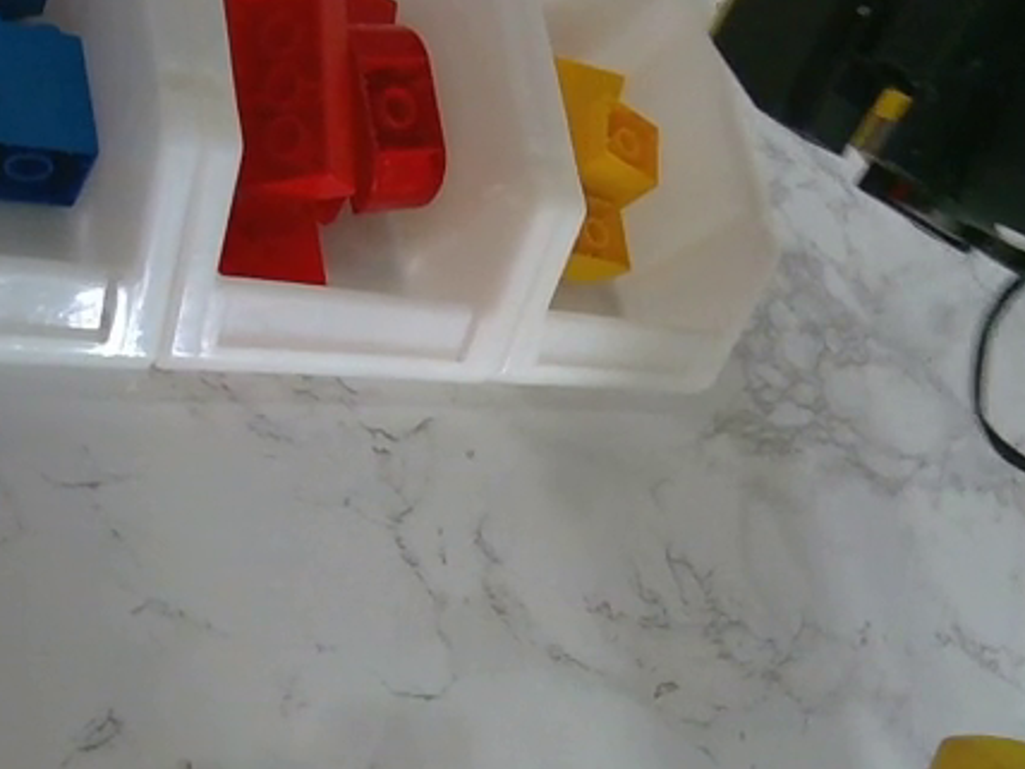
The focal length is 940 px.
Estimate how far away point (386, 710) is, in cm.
31.0
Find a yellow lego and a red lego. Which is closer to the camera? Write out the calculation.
Yellow lego: at (599, 257), depth ~ 39.4 cm
Red lego: at (403, 156), depth ~ 31.6 cm
Comparison: 31.6 < 39.4
Answer: red lego
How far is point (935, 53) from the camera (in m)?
0.219
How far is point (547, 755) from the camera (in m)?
0.342
